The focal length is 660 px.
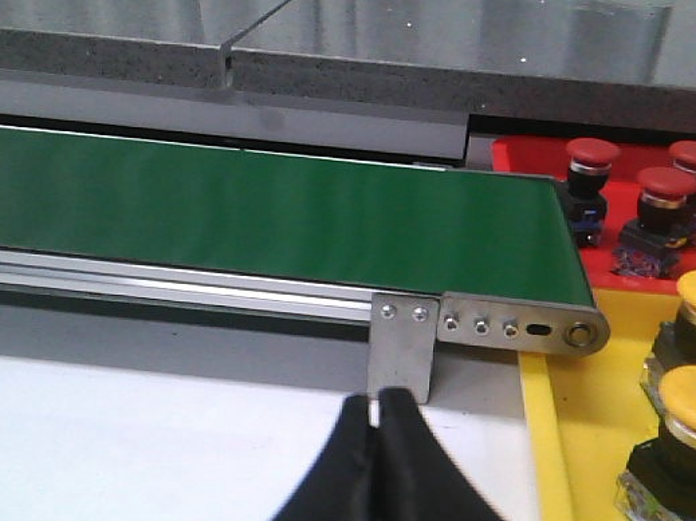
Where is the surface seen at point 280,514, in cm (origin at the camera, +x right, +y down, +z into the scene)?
(-0.8, 2.9, 7.7)

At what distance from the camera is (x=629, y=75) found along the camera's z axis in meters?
0.575

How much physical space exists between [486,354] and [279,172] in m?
0.176

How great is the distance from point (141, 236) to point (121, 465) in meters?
0.116

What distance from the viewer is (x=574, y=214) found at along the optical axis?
0.483 metres

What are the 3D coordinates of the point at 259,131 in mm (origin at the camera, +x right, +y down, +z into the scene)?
(-86, -125, 646)

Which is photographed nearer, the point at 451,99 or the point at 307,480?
the point at 307,480

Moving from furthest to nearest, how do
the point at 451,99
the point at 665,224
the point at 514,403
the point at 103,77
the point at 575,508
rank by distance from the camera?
the point at 103,77 > the point at 451,99 > the point at 665,224 > the point at 514,403 > the point at 575,508

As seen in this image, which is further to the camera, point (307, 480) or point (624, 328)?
point (624, 328)

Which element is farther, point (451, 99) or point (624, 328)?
point (451, 99)

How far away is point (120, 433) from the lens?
1.087ft

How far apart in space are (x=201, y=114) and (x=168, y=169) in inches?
9.05

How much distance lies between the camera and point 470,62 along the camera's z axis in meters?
0.589

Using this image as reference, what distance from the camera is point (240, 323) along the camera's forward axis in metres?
0.408

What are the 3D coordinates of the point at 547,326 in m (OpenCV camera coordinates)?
(0.098, 0.032, 0.320)

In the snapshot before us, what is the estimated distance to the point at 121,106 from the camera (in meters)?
0.652

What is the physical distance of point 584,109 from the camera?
570 mm

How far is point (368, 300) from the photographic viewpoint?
32.6cm

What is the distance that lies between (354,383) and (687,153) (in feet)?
0.974

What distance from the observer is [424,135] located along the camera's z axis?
0.624 metres

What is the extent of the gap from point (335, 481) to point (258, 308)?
255 millimetres

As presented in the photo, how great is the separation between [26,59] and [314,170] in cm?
35.3

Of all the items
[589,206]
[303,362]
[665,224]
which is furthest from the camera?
[589,206]
